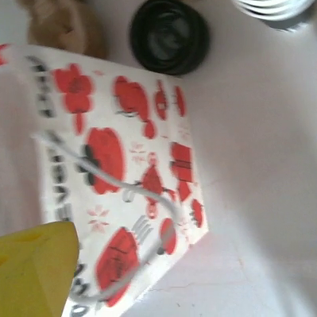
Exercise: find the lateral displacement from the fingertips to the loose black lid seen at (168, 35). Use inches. 1.7in to the left
